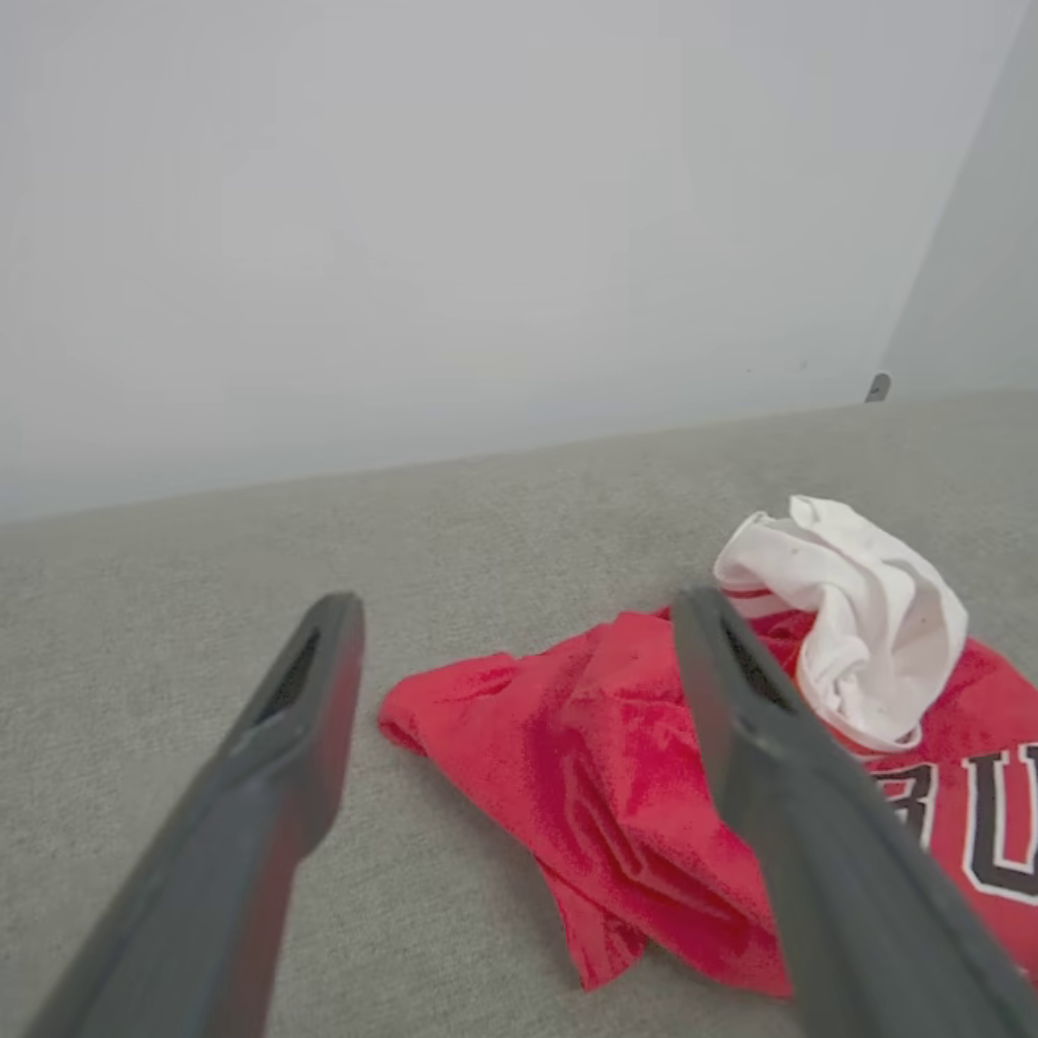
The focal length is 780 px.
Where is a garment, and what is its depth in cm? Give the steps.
Position in the image: (812, 561)
Edges: (783, 518), (927, 710)
Size in pixels = sqrt((927 - 783)**2 + (710 - 518)**2) = 240 px
Real size ~ 7.9 cm
Depth = focal length * real size / size in pixels = 780 * 7.9 / 240 = 25.7 cm
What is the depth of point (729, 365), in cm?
71.7
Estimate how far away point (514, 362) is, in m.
0.62
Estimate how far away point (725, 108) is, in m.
0.56
